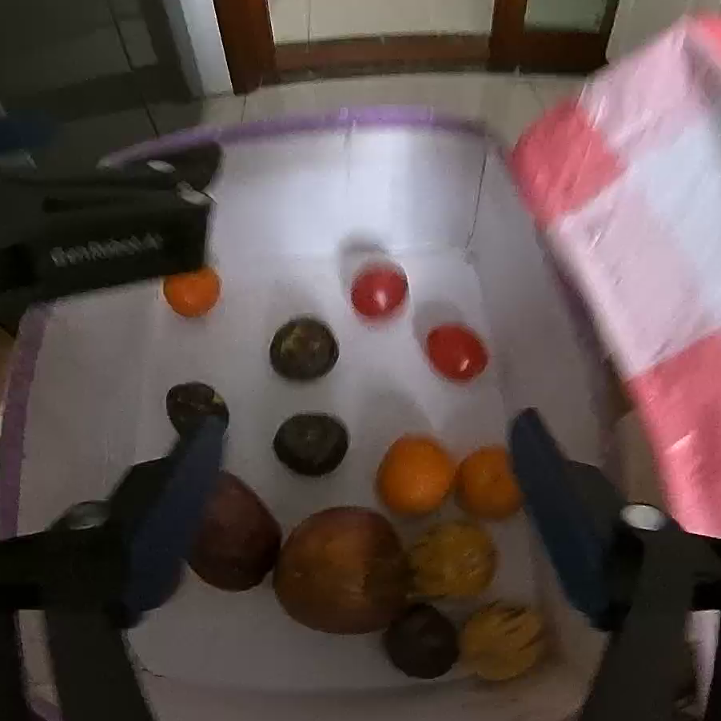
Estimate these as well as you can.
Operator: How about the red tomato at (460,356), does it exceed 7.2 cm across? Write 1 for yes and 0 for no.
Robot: 0
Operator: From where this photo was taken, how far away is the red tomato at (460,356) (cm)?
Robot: approx. 28.9 cm
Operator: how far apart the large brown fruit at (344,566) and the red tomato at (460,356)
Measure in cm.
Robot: approx. 14.1 cm
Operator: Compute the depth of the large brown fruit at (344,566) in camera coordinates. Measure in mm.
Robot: approx. 195 mm
